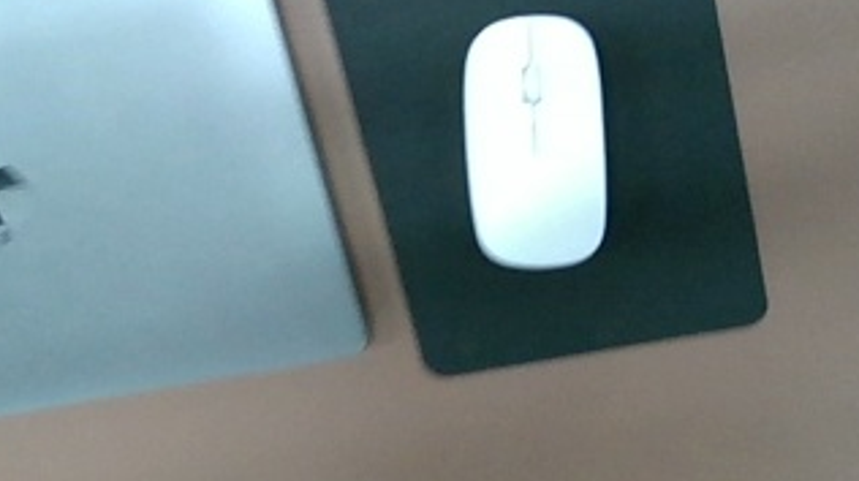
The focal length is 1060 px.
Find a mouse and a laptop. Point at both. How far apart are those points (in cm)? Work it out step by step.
Mouse: pixel (536, 96), depth ≈ 44.4 cm
Laptop: pixel (28, 186), depth ≈ 49.5 cm
Gap in the image plane ≈ 23.6 cm
Depth gap = 49.5 − 44.4 = 5.1 cm
Total distance = √(gap in the image plane² + depth gap²) = √(23.6² + 5.1²) = 24.1 cm
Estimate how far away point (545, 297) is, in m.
0.491
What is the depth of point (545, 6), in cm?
45.0
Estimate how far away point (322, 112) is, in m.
0.478
